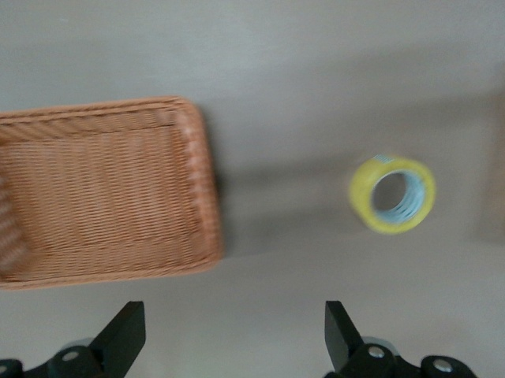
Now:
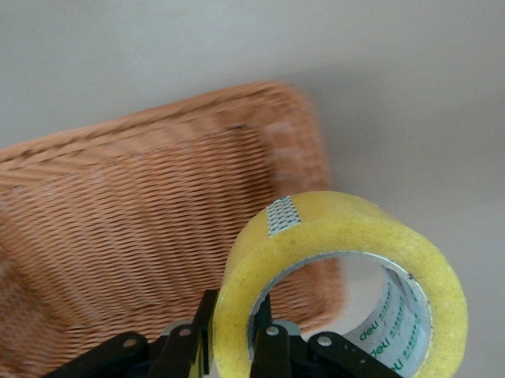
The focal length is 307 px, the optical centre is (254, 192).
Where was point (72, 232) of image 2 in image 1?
[54, 178]
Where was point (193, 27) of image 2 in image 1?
[148, 62]
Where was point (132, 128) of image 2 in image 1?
[98, 111]
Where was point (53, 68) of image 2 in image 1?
[63, 73]
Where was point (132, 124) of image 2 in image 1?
[98, 108]
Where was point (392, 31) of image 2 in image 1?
[268, 80]
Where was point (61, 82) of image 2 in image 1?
[66, 82]
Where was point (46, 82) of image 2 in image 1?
[58, 80]
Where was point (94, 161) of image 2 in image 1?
[76, 131]
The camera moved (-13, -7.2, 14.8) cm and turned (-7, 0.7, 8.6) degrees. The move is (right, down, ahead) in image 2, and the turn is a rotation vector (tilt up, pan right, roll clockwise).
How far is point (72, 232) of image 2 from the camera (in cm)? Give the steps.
Same point in image 1: (54, 178)
Lens distortion: small
Corrected for the turn = (54, 178) rotated by (7, -0.7, -8.6) degrees = (44, 171)
Disparity in y = 171 - 232 = -61 px
Pixels from centre = 171 - 192 = -21 px
Depth = (focal length * move down - pixels from centre * move ahead) / disparity = (307 * (-7.2) - (-21) * 14.8) / (-61) = (-2210.4 - (-310.8)) / (-61) = -1899.6 / (-61) = 31.1 cm
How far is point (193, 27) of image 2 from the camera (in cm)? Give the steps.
Same point in image 1: (148, 62)
Lens distortion: small
Corrected for the turn = (148, 62) rotated by (7, -0.7, -8.6) degrees = (115, 34)
Disparity in x = 115 - 193 = -78 px
Pixels from centre = 115 - 254 = -139 px
Depth = (focal length * move right - pixels from centre * move ahead) / disparity = (307 * (-13) - (-139) * 14.8) / (-78) = (-3991 - (-2057.2)) / (-78) = -1933.8 / (-78) = 24.8 cm
